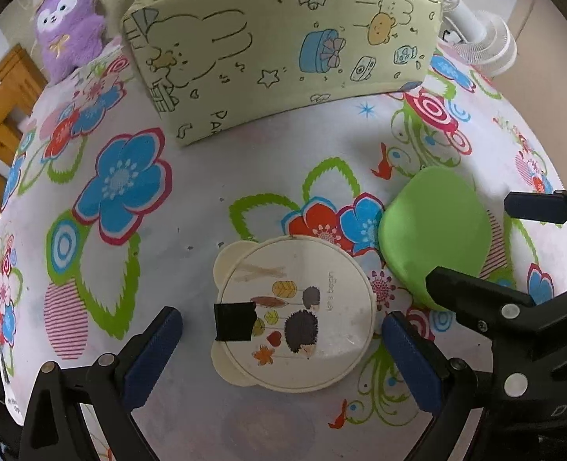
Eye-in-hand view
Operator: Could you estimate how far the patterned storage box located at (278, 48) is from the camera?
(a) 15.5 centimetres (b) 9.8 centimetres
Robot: b
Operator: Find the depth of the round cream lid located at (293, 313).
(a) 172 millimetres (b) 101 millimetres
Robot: b
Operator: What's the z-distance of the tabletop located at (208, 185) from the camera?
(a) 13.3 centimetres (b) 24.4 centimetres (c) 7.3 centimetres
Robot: a
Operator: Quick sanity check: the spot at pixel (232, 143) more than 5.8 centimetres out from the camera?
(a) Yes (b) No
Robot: a
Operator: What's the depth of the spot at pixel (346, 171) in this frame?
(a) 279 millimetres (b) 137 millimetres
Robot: b
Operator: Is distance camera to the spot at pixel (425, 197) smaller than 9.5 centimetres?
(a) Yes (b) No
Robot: b
